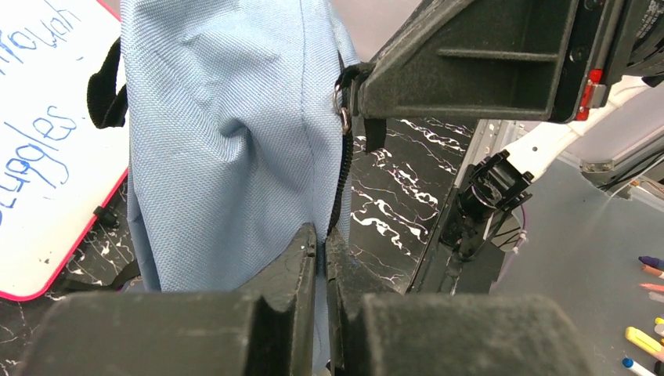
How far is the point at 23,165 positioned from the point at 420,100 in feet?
1.70

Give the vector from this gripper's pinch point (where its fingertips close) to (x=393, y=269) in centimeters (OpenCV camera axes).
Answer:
(11.1, 10.9, 39.7)

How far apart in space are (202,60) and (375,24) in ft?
2.34

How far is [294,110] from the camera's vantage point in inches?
5.13

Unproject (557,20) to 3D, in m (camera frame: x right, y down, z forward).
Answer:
(0.087, -0.064, 0.126)

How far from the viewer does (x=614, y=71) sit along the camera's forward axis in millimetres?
129

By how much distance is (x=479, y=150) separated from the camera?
0.72 metres

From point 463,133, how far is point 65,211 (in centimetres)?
73.1

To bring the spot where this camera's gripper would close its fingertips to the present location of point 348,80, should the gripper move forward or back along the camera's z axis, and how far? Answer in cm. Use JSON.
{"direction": "back", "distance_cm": 2.2}

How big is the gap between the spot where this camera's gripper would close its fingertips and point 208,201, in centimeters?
4.9

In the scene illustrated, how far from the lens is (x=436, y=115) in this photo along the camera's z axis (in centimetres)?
13.0

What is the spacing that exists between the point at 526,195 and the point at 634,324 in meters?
0.31

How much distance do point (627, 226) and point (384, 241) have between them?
52.6cm

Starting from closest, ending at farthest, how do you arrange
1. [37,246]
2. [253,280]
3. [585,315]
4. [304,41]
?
[253,280] → [304,41] → [37,246] → [585,315]

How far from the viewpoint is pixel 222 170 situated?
0.440 feet

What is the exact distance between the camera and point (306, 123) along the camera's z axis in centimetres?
13.0

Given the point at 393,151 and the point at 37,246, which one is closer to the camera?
the point at 37,246

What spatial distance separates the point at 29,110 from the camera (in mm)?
438

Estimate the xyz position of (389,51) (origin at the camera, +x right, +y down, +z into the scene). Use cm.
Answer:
(2.3, -5.1, 12.4)

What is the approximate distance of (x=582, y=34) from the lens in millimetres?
124

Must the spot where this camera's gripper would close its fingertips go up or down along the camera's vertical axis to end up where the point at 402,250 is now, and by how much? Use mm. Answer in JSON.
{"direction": "down", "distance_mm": 81}

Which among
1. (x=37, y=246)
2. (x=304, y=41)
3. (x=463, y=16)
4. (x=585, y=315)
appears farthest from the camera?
(x=585, y=315)

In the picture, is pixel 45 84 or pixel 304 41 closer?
pixel 304 41

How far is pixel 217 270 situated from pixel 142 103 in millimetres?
73

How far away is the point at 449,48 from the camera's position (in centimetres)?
12.5

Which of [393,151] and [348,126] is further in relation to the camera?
[393,151]

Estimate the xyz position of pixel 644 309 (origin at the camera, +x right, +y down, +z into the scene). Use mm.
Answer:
(558, 206, 587)
